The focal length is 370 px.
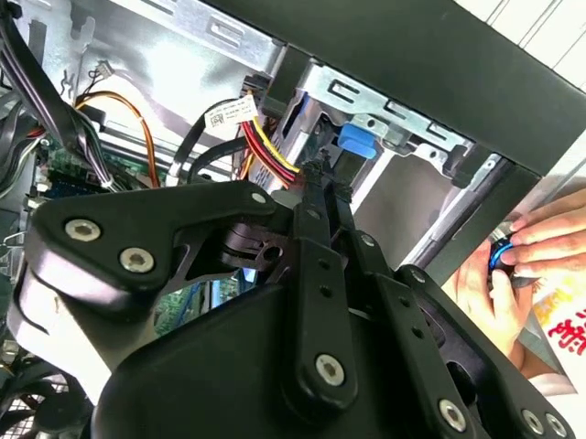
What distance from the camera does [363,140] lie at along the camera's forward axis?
159 millimetres

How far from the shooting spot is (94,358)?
0.063m

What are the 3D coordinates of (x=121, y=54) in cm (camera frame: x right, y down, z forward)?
(-12.7, -12.2, 26.9)

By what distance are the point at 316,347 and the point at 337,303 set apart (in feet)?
0.052

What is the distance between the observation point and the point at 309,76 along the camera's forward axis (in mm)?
131

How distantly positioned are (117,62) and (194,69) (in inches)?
2.23

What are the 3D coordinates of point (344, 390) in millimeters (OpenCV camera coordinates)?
(9, 30, 61)

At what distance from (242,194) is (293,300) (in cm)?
4.1

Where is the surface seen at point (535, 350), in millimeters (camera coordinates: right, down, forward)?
(436, 238, 642)

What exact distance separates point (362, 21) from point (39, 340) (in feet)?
0.412

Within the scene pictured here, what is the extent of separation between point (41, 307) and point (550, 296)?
2.373 ft

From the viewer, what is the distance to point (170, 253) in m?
0.076

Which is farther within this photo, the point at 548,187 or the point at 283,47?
the point at 548,187

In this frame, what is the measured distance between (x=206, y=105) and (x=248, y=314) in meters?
0.256

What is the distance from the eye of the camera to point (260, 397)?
0.200 feet

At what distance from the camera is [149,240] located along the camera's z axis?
0.248ft

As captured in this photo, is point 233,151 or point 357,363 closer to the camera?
point 357,363

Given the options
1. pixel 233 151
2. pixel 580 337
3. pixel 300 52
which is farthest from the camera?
pixel 580 337

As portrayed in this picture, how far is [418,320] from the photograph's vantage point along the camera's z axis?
0.089m

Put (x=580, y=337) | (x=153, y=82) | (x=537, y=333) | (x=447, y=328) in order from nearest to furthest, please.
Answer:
1. (x=447, y=328)
2. (x=153, y=82)
3. (x=580, y=337)
4. (x=537, y=333)

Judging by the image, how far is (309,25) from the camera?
118 millimetres

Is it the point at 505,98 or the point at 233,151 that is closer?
the point at 505,98

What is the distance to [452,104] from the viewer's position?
14.0cm
